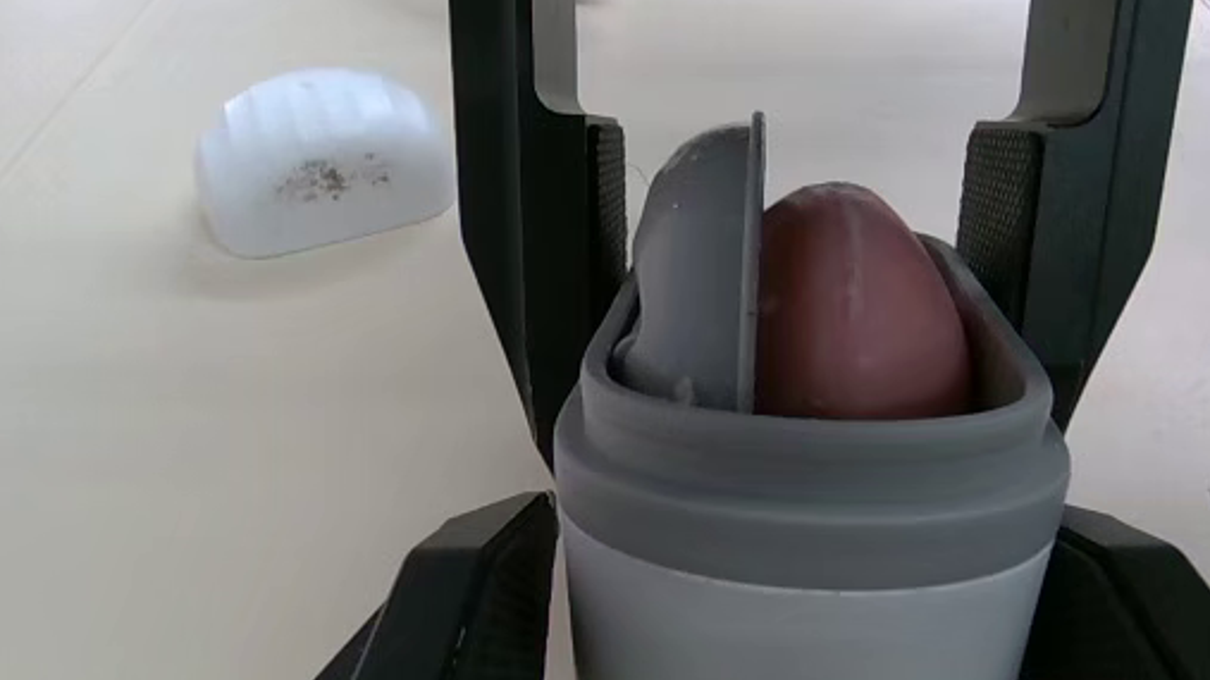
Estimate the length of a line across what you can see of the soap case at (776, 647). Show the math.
True size ≈ 4.0 cm
Edge pixels: (576, 664), (1030, 626)
Size in pixels = sqrt((1030 - 576)^2 + (664 - 626)^2) = 456 px
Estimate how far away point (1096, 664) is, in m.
0.077
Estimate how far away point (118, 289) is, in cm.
22.4
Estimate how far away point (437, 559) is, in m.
0.081
